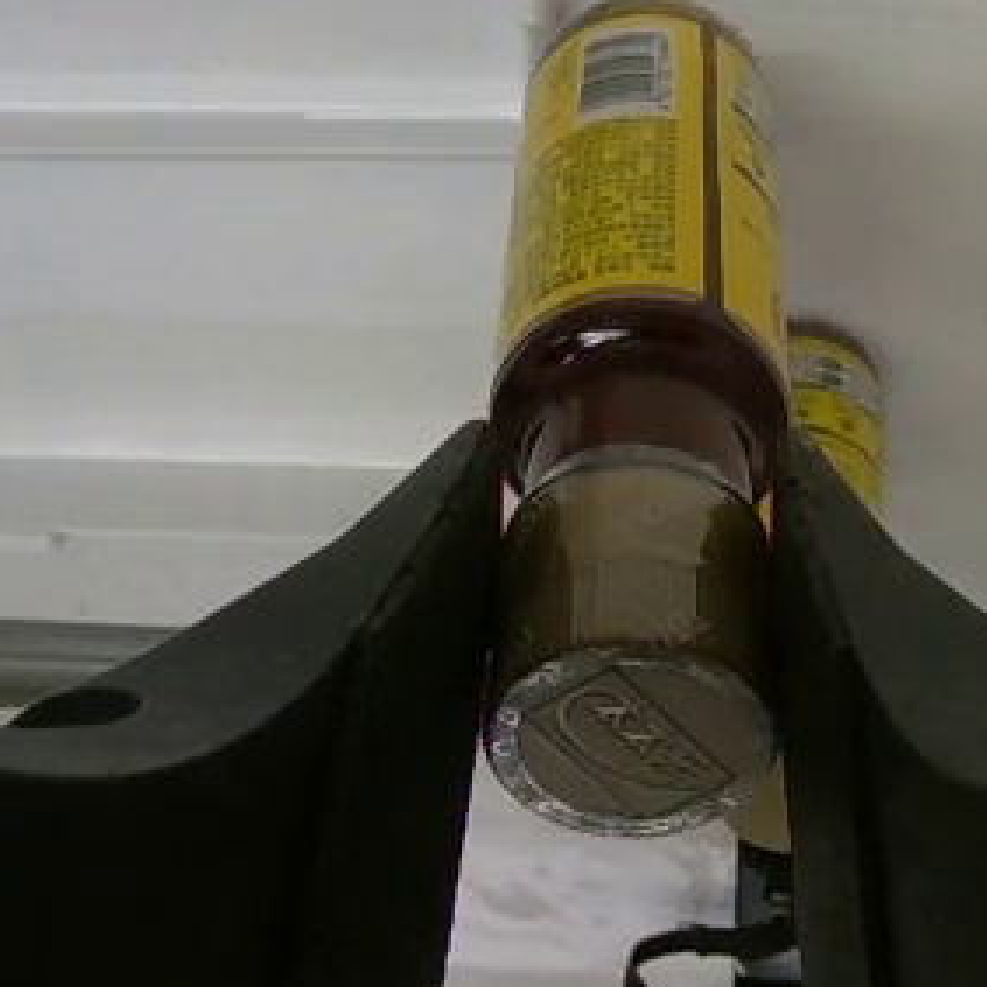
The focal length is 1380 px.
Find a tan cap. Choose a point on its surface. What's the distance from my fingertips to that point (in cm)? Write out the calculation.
Where the fingertips would meet: at (639, 454), depth ≈ 14.9 cm
Tan cap: at (652, 610), depth ≈ 12.0 cm
Forward = object depth − fingertip depth = 12.0 − 14.9 = -2.9 cm
Right of the fingertips ≈ 0.2 cm
Down from the fingertips ≈ 1.1 cm
Straight-line distance = √(forward² + right² + down²) = √((-2.9)² + 0.2² + 1.1²) = 3.1 cm
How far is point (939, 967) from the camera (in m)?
0.030
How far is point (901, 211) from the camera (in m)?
0.344
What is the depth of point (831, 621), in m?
0.091
